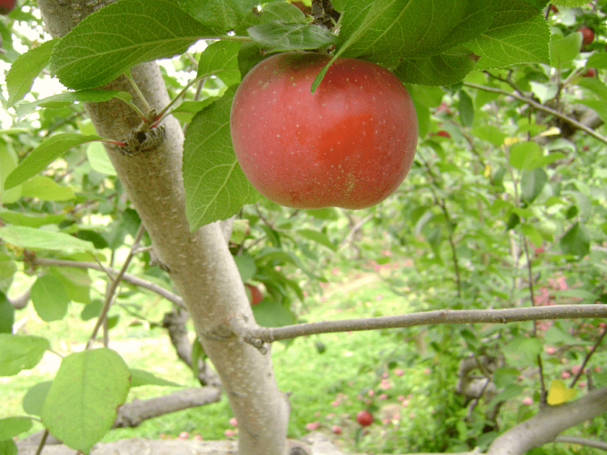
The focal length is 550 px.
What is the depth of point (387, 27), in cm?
19.3
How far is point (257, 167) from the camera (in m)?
0.228
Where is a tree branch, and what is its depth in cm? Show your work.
Location: (114, 272)
Opposite edges: (34, 258), (182, 300)
Apparent size = sqrt((182 - 34)^2 + (300 - 258)^2) = 154 px
Physical size: about 12.5 cm
Depth = focal length * physical size / apparent size = 550 * 12.5 / 154 = 44.6 cm
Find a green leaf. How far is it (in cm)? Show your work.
Location: (213, 167)
Opposite edges: (211, 104), (214, 221)
Apparent size = sqrt((214 - 211)^2 + (221 - 104)^2) = 117 px
Physical size: about 5.5 cm
Depth = focal length * physical size / apparent size = 550 * 5.5 / 117 = 25.9 cm
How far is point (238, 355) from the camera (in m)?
0.402
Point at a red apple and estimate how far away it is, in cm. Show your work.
Location: (323, 130)
Opposite edges: (230, 116), (415, 145)
Apparent size = sqrt((415 - 230)^2 + (145 - 116)^2) = 187 px
Physical size: about 7.6 cm
Depth = focal length * physical size / apparent size = 550 * 7.6 / 187 = 22.4 cm
